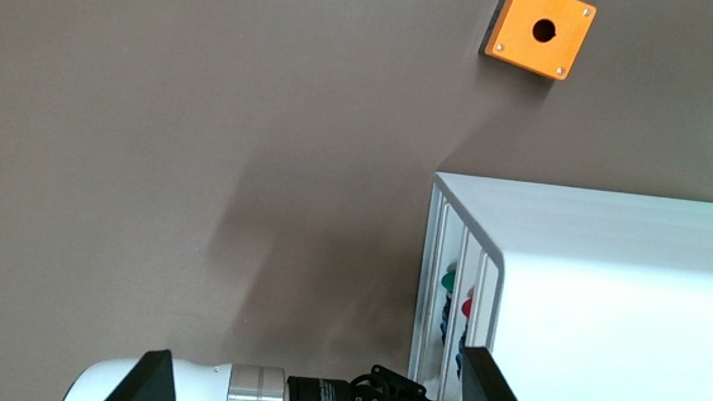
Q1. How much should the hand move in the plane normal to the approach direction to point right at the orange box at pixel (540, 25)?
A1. right 7.7 in, up 6.7 in

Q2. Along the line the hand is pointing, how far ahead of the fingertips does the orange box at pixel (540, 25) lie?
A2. 12.6 in

